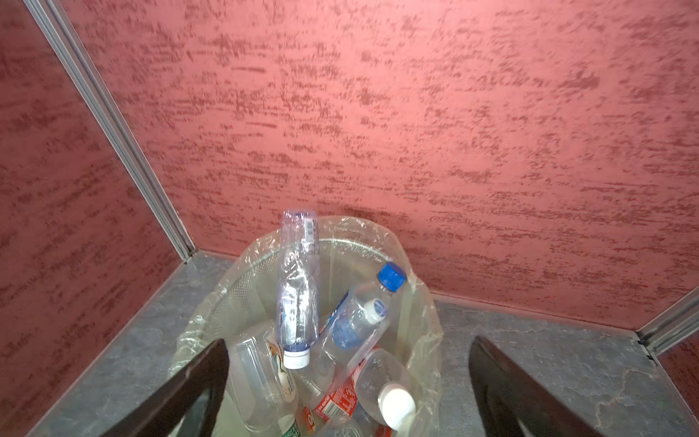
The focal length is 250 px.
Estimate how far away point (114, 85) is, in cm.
49.8
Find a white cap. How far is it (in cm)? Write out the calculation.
Location: (397, 402)
Endpoints: (382, 416), (407, 391)
Size in pixels = sqrt((407 - 382)^2 + (416 - 391)^2) = 35 px
Physical size ≈ 3.1 cm
Depth = focal length * physical size / size in pixels = 250 * 3.1 / 35 = 22.1 cm
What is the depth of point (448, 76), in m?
0.34
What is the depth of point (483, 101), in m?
0.35
